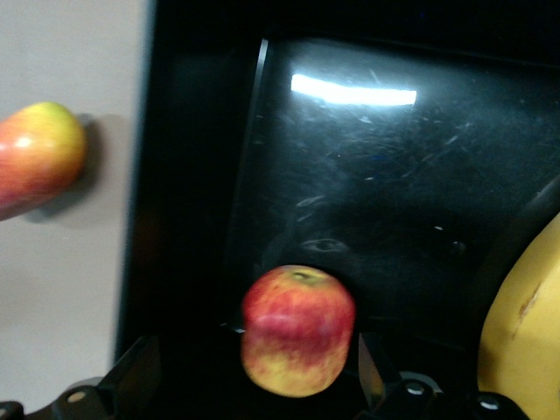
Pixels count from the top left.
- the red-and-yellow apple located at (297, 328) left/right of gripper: right
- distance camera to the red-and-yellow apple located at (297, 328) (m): 0.182
